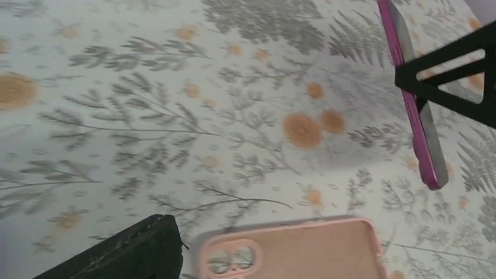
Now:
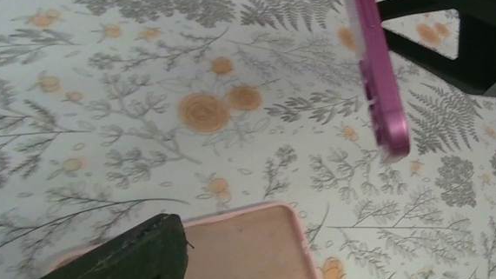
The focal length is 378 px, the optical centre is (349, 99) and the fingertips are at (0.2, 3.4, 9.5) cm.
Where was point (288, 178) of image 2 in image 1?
[365, 197]
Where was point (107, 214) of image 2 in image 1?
[234, 207]
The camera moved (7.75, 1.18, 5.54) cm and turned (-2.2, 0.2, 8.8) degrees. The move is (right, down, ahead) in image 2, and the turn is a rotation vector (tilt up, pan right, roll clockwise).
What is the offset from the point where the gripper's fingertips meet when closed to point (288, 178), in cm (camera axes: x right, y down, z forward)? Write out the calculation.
Same point in image 1: (365, 197)
Lens distortion: small
With the camera's turn undone = (365, 197) rotated by (2.2, -0.2, -8.8) degrees = (377, 178)
Disparity in x = 377 - 288 = 89 px
Pixels from centre = 377 - 349 = 28 px
Depth = (focal length * move right - pixels from centre * move ahead) / disparity = (378 * 7.75 - 28 * 5.54) / 89 = (2929.5 - 155.12) / 89 = 2774.38 / 89 = 31.2 cm
Right of the camera = (x - centre x) * depth / focal length = (288 - 349) * 31.2 / 378 = -5.0 cm
Down from the camera = (y - centre y) * depth / focal length = (178 - 99) * 31.2 / 378 = 6.5 cm
From the fingertips = (right, down, depth) - fingertips = (-5.0, 6.5, 31.2) - (0.2, 3.4, 9.5) = (-5.2, 3.1, 21.7) cm
Would closing now pinch that exact spot? no
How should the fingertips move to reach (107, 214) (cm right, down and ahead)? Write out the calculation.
Same point in image 1: (234, 207)
Lens distortion: small
With the camera's turn undone = (234, 207) rotated by (2.2, -0.2, -8.8) degrees = (250, 208)
Disparity in x = 250 - 107 = 143 px
Pixels from centre = 250 - 349 = -99 px
Depth = (focal length * move right - pixels from centre * move ahead) / disparity = (378 * 7.75 - (-99) * 5.54) / 143 = (2929.5 - (-548.46)) / 143 = 3477.96 / 143 = 24.3 cm
Right of the camera ~ -15.8 cm
Down from the camera ~ 7.5 cm
From the fingertips = (right, down, depth) - fingertips = (-15.8, 7.5, 24.3) - (0.2, 3.4, 9.5) = (-16.0, 4.1, 14.8) cm
Would closing now pinch that exact spot? no
